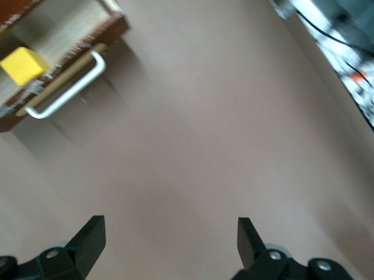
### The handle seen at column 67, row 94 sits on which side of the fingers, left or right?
Left

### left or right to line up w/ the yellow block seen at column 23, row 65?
Left

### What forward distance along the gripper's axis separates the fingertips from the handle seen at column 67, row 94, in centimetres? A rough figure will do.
Around 27 centimetres

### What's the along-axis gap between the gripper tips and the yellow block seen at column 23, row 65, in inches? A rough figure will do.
Around 9 inches

